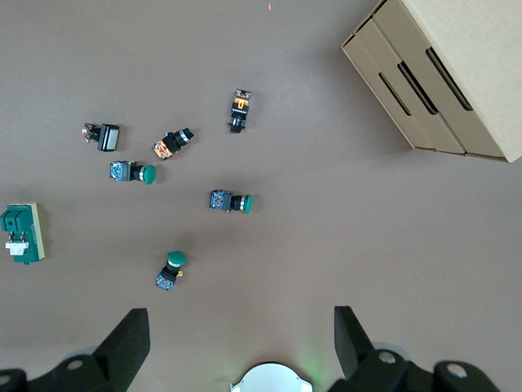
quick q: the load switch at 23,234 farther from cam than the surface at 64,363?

yes

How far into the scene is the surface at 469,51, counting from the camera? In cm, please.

About 34.2 cm.

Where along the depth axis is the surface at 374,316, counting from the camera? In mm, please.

The camera is 694 mm from the surface at 374,316.

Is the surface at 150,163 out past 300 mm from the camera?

yes

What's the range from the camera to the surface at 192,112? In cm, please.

60.4 cm or so.

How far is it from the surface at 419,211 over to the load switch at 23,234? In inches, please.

~31.4 in

